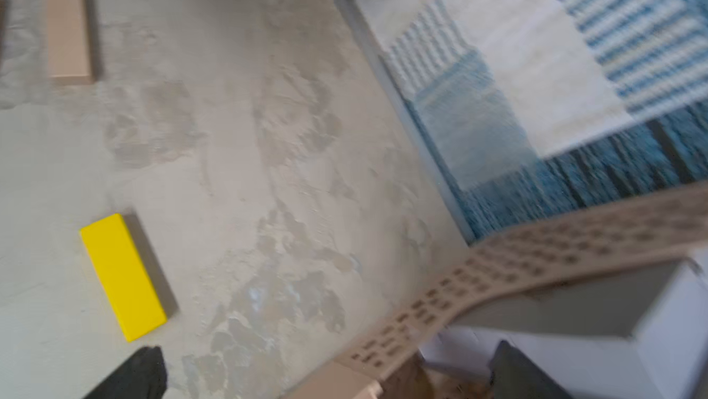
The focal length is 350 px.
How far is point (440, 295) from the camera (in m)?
0.34
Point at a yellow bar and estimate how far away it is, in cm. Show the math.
Position in the image: (107, 239)
Edge pixels: (99, 221), (148, 331)
Size in pixels = √((148 - 99)² + (331 - 221)²) = 120 px
Actual size ≈ 9.0 cm
Distance = focal length × actual size / size in pixels = 350 × 9.0 / 120 = 26.2 cm
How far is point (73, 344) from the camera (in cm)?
26.5
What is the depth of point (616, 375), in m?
0.19
